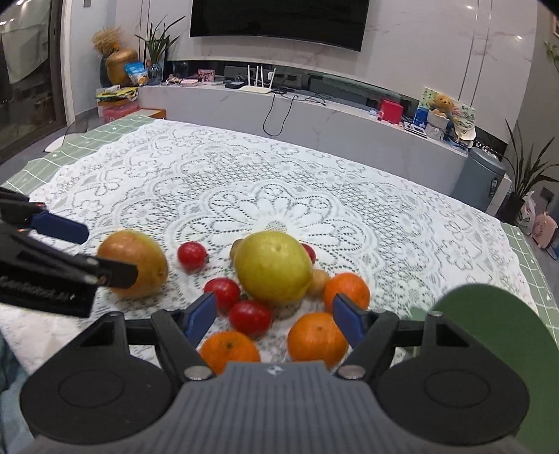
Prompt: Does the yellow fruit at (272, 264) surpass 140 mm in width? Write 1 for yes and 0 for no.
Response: 0

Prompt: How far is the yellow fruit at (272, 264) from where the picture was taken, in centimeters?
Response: 20 cm.

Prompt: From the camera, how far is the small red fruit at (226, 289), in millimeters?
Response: 212 mm.

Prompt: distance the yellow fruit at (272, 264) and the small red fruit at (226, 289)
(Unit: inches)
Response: 2 in.

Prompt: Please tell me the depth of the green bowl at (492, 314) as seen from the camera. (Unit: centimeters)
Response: 17 cm.

